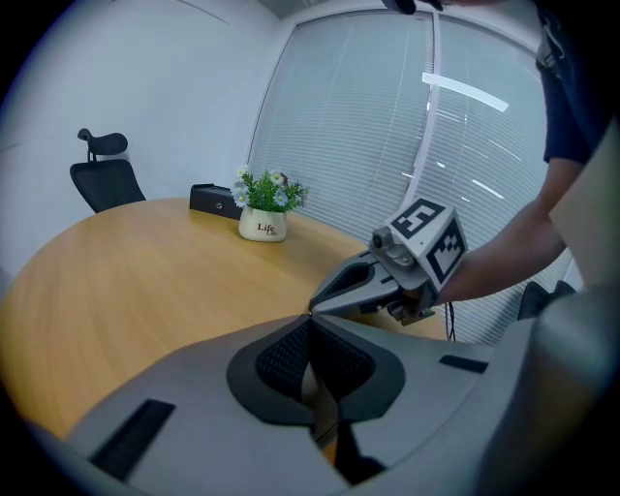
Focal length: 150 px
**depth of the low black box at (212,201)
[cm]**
about 41.3cm

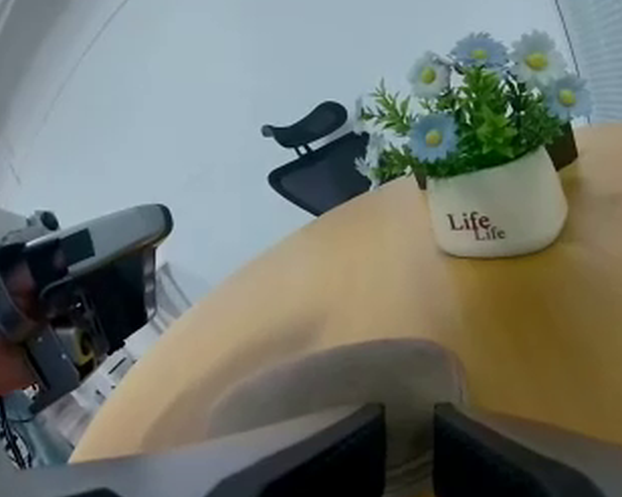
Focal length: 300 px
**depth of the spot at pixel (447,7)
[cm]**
about 88.6cm

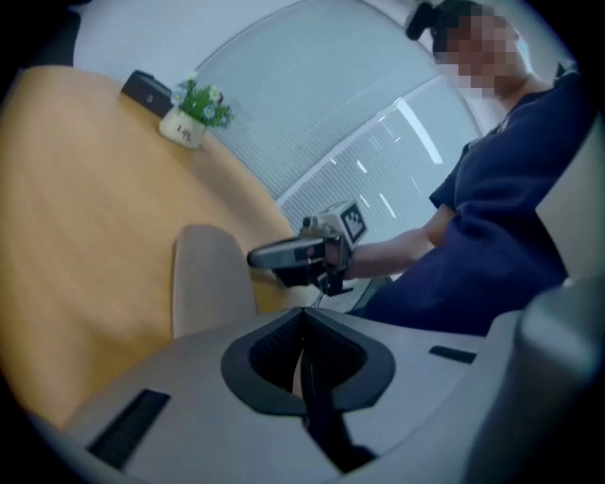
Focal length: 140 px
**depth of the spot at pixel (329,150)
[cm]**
about 68.8cm

